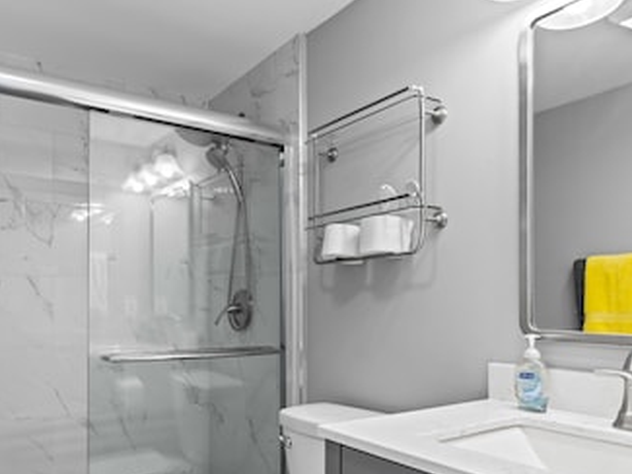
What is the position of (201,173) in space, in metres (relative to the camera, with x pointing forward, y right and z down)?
(2.10, -0.45, -0.23)

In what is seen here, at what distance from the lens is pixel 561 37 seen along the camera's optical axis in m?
1.35

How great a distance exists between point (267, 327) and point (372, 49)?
3.43 ft

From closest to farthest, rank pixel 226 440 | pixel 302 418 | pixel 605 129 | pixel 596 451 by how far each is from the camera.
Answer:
pixel 596 451, pixel 605 129, pixel 302 418, pixel 226 440

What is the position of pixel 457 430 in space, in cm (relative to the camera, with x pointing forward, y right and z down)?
(103, 27, 38)

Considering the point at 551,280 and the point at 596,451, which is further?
the point at 551,280

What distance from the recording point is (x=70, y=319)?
2235mm

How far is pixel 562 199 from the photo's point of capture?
4.22 ft

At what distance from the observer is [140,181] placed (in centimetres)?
207

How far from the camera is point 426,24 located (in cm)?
168

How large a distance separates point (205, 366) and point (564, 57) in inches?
60.2

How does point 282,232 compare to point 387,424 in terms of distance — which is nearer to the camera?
point 387,424

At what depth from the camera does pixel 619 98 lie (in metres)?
1.23

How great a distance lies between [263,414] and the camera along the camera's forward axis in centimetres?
206

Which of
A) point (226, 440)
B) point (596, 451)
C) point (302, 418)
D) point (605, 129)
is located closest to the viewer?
point (596, 451)

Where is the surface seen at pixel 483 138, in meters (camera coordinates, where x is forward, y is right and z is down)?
(1.47, 0.42, -0.24)

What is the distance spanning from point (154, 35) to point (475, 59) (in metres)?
1.27

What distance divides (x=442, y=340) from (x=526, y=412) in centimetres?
36

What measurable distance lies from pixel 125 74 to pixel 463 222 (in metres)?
1.75

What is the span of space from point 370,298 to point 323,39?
98 centimetres

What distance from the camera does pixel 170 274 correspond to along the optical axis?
205 centimetres

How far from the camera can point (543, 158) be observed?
4.39ft

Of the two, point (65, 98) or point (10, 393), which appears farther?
point (10, 393)
